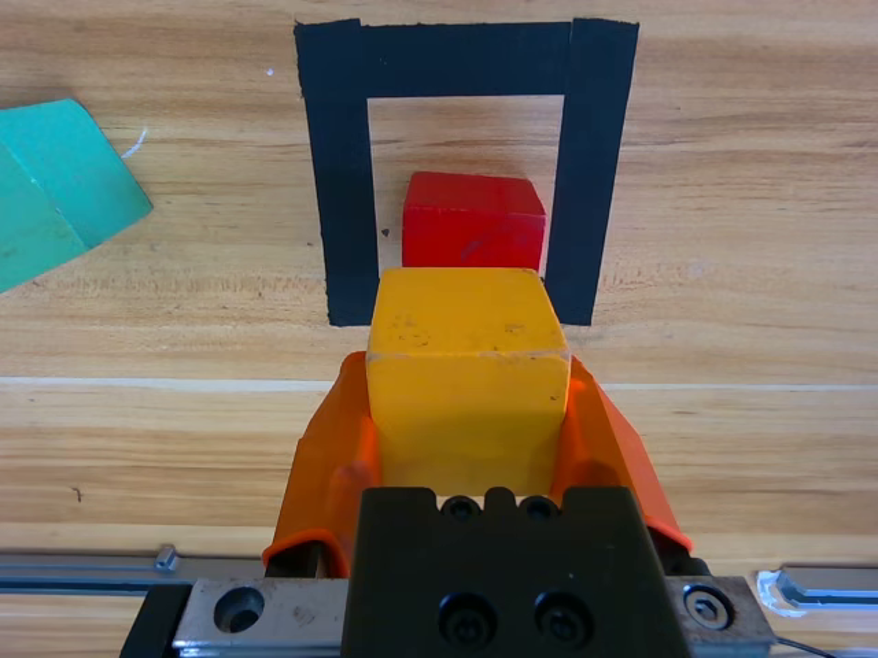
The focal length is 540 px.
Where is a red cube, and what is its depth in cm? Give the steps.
Location: (473, 220)
Endpoints: (402, 218), (545, 225)
Span in pixels = sqrt((545 - 402)^2 + (225 - 218)^2) = 143 px
Physical span: about 3.9 cm
Depth = focal length * physical span / span in pixels = 540 * 3.9 / 143 = 14.7 cm
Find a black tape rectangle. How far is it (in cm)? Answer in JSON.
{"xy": [349, 204], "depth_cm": 18.7}
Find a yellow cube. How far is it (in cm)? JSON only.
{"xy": [468, 365], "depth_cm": 11.0}
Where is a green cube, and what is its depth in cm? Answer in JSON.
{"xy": [56, 184], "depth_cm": 15.2}
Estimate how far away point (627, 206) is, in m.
0.185
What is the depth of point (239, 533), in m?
0.276
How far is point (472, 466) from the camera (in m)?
0.123
